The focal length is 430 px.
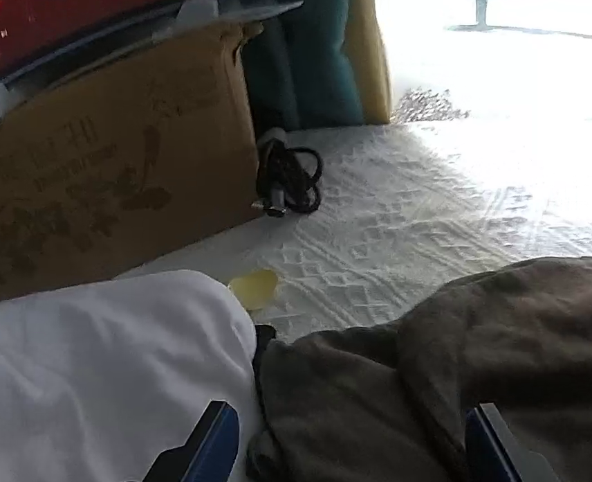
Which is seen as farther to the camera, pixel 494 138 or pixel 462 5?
pixel 462 5

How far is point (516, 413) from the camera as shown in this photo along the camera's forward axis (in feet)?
0.41

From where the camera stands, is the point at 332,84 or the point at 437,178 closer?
the point at 437,178

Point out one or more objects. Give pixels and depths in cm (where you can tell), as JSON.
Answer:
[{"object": "red-screened tablet", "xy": [51, 4], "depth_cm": 19.5}, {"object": "crumpled dark brown garment", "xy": [549, 371], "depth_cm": 13.1}, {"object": "white garment", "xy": [44, 385], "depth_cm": 14.4}, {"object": "coiled black cable", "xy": [290, 177]}, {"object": "cardboard box", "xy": [65, 198], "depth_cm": 22.2}]

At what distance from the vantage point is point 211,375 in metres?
0.15

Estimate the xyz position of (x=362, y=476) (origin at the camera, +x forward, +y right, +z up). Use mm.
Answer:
(108, 18, -67)

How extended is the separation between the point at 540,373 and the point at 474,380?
28mm

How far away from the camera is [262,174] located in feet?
0.90

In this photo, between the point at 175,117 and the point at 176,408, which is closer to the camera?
the point at 176,408

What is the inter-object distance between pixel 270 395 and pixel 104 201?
0.16 metres

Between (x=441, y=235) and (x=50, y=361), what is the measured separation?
0.737 ft

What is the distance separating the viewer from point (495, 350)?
0.14 metres

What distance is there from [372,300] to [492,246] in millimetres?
86

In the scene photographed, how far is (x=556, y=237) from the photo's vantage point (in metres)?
0.24

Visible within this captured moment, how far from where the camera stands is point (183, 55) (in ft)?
0.69

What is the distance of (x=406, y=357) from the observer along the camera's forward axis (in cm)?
14.2

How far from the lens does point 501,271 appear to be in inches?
6.99

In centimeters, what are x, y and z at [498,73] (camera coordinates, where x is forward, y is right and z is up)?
(162.1, 85.1, 77.1)
